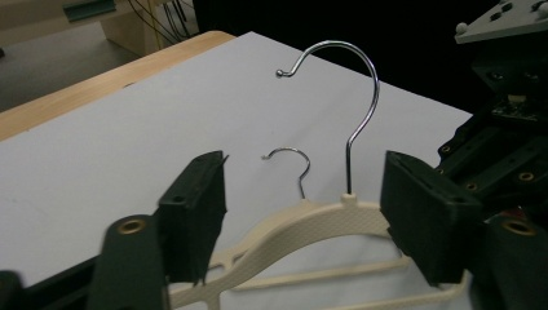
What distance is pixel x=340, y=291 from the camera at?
0.218 meters

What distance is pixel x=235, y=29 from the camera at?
1.306 meters

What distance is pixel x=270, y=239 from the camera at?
0.149 meters

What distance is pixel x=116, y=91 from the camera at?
0.423 meters

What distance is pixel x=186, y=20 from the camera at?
1.814 meters

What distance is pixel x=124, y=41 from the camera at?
1.701 meters

